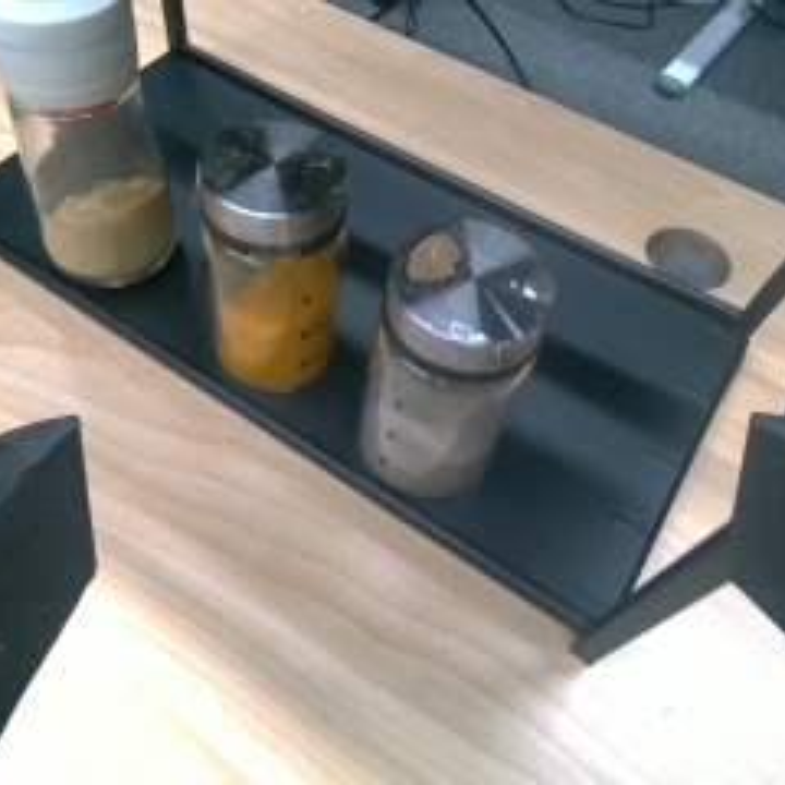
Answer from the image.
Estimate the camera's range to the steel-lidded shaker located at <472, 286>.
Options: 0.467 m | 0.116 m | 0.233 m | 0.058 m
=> 0.233 m
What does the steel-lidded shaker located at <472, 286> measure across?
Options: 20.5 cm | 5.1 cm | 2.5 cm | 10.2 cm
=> 5.1 cm
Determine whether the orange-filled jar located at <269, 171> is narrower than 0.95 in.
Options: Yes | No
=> No
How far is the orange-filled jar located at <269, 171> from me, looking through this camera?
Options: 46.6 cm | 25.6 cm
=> 25.6 cm
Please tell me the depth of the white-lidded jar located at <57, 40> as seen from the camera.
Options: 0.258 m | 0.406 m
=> 0.258 m
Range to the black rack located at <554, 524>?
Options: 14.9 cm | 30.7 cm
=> 30.7 cm
